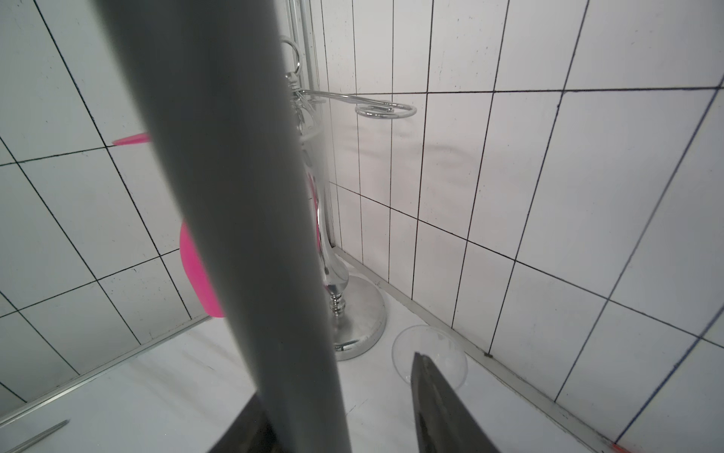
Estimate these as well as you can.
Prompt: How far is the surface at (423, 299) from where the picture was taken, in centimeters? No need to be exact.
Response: 42 cm

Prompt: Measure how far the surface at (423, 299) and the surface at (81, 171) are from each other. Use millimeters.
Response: 522 mm

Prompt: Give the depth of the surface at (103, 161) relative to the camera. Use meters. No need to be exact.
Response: 0.35 m

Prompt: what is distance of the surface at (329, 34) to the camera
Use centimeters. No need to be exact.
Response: 40 cm

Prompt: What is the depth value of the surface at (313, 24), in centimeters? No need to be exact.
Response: 42 cm

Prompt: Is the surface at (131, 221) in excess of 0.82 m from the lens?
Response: nope

